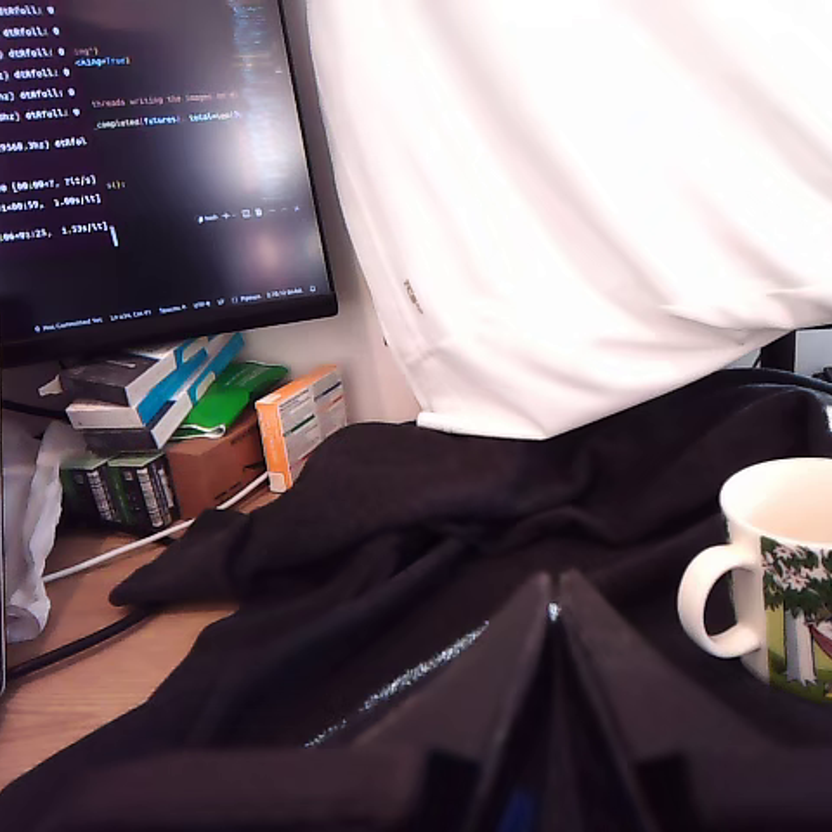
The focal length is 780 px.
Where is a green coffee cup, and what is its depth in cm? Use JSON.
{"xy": [824, 574], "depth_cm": 30.4}
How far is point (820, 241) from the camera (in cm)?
42.1
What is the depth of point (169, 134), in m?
0.509
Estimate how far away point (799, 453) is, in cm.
45.5
